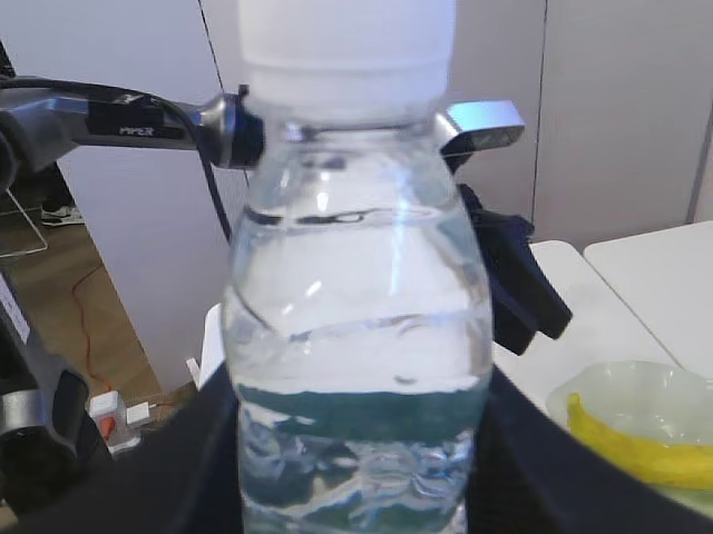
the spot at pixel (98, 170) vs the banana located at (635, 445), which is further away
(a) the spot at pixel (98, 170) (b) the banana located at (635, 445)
a
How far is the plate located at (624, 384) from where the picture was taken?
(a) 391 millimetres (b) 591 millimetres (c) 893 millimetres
b
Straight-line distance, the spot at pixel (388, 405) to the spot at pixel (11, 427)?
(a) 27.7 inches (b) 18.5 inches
b
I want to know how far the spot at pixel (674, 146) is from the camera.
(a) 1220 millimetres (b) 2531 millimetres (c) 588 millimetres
a
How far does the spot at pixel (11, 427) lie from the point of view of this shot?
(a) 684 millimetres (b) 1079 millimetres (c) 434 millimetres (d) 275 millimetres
c
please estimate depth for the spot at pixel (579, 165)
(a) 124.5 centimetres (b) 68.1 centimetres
a
